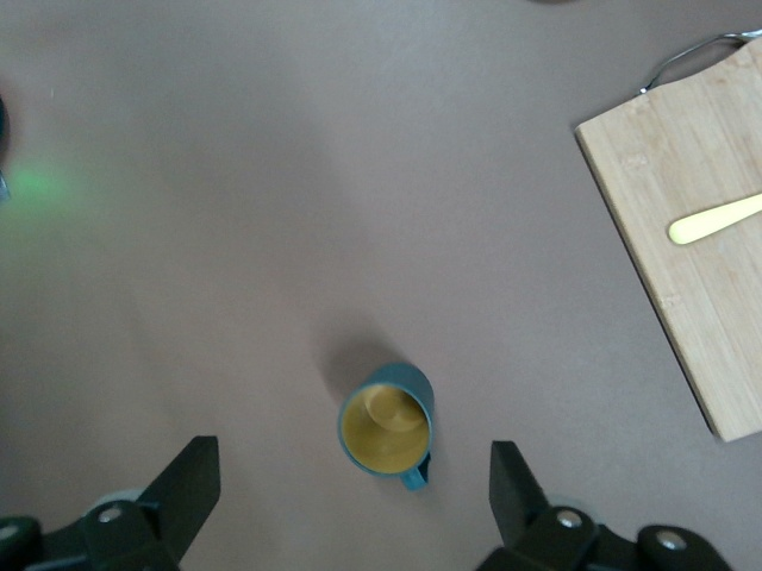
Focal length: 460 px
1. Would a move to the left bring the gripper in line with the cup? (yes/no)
no
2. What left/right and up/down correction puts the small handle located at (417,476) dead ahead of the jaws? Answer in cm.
right by 3.8 centimeters; down by 12.0 centimeters
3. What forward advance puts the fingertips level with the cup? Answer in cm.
about 31.5 centimeters
